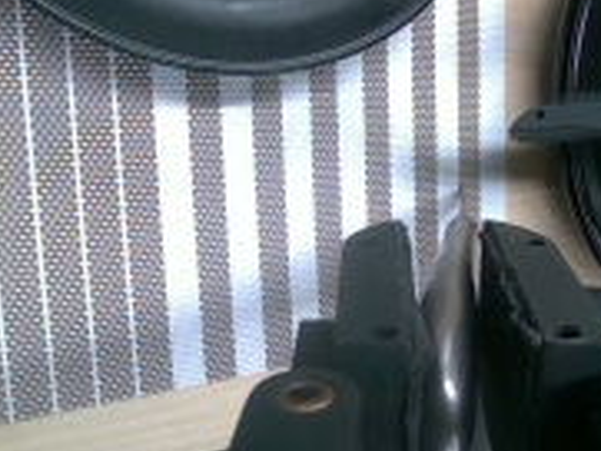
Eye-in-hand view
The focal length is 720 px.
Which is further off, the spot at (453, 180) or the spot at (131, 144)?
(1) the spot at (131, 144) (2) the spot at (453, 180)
(2)
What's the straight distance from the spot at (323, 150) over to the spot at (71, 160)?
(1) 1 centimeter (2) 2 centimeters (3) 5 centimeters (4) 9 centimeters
(4)
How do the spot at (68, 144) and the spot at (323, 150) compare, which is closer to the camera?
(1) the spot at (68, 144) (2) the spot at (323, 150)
(1)
